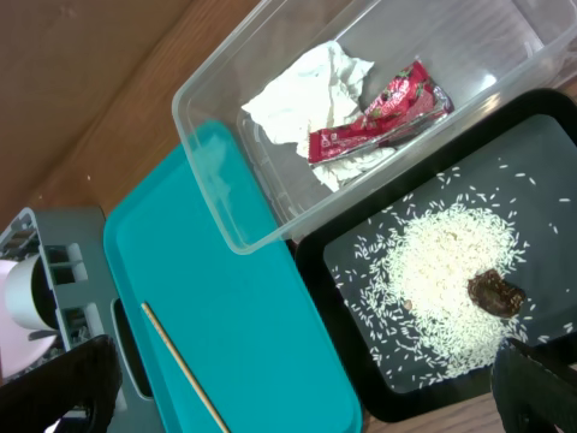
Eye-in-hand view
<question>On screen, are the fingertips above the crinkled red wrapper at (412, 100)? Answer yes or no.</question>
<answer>no</answer>
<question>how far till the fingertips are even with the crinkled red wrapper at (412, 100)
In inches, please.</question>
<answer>11 in</answer>
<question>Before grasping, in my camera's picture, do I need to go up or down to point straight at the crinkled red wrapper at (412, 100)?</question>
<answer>up</answer>
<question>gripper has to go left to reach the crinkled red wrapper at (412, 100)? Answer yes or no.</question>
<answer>no</answer>
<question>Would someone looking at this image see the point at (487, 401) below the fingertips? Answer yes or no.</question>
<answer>yes</answer>
